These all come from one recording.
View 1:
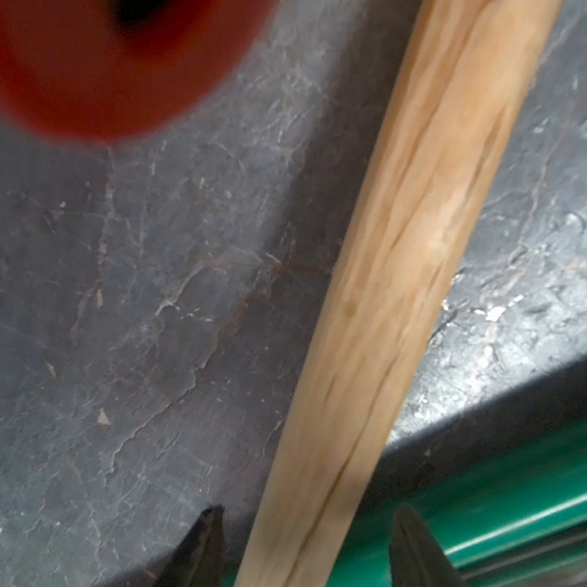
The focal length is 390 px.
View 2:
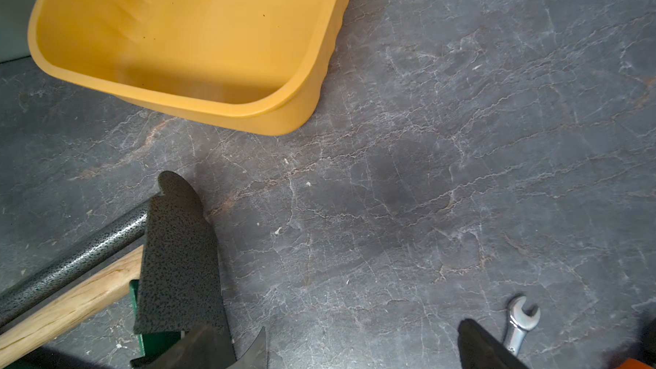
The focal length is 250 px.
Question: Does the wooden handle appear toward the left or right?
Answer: left

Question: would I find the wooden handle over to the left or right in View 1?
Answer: right

